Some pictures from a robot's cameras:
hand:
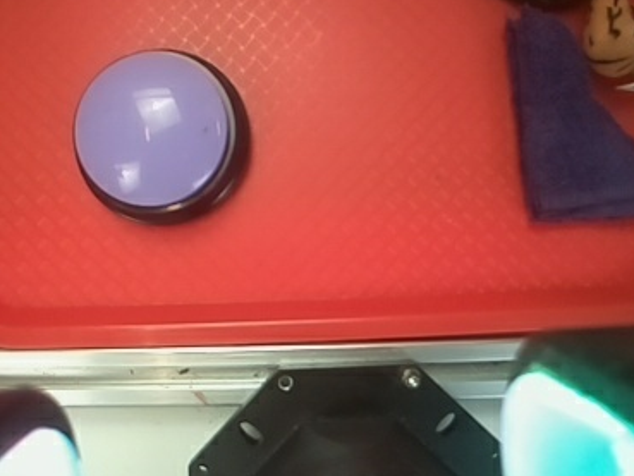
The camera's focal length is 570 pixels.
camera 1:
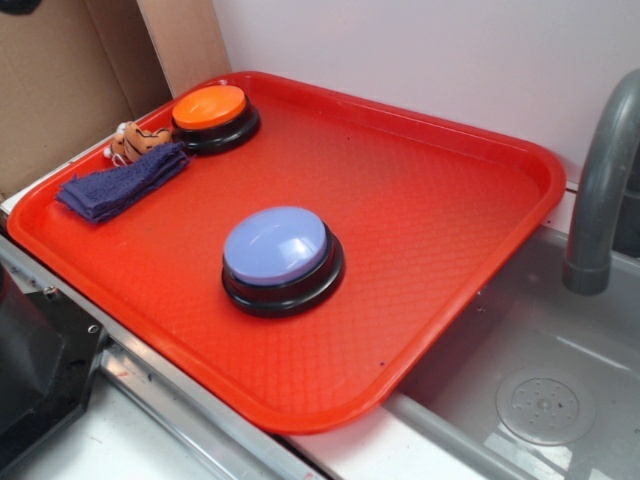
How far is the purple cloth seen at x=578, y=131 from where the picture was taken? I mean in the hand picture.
~11.3 inches
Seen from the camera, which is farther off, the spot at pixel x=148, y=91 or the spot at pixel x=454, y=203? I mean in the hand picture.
the spot at pixel x=454, y=203
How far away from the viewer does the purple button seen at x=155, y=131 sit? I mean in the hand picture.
~10.3 inches
